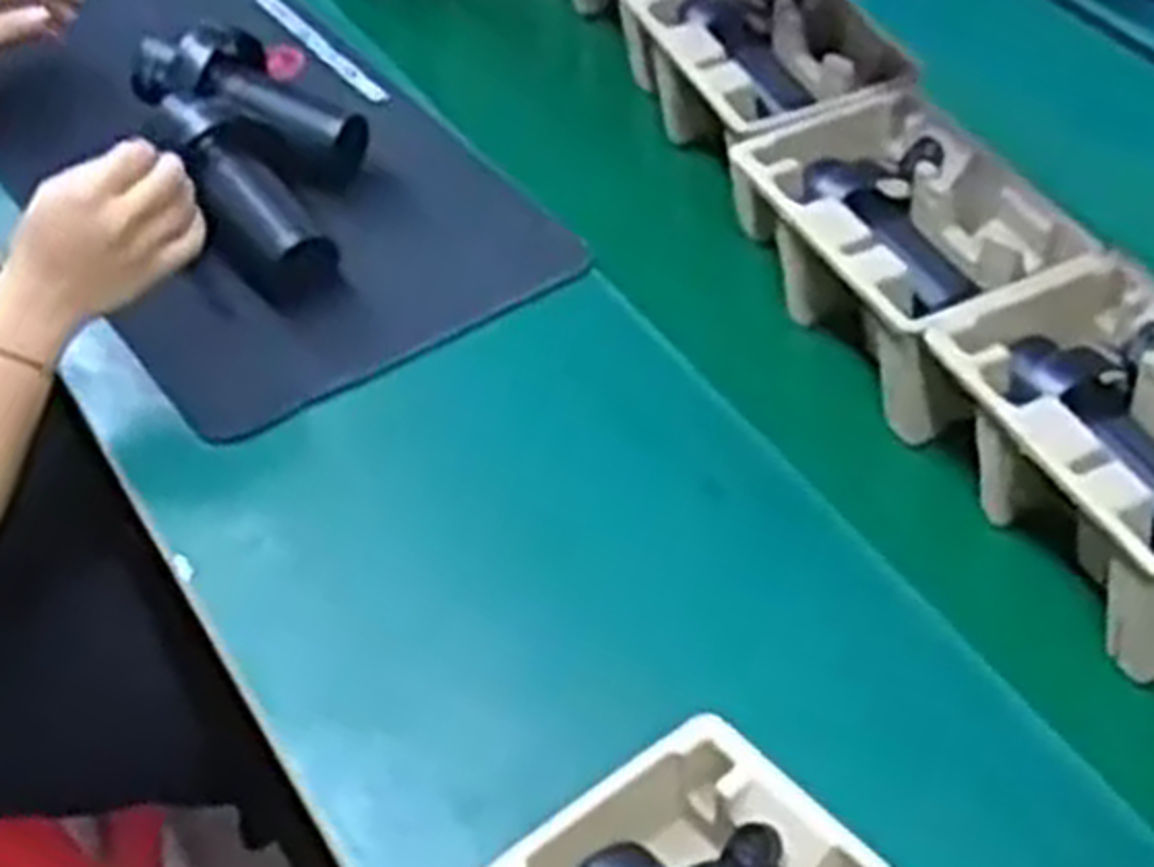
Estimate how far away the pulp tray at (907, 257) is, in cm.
105.1
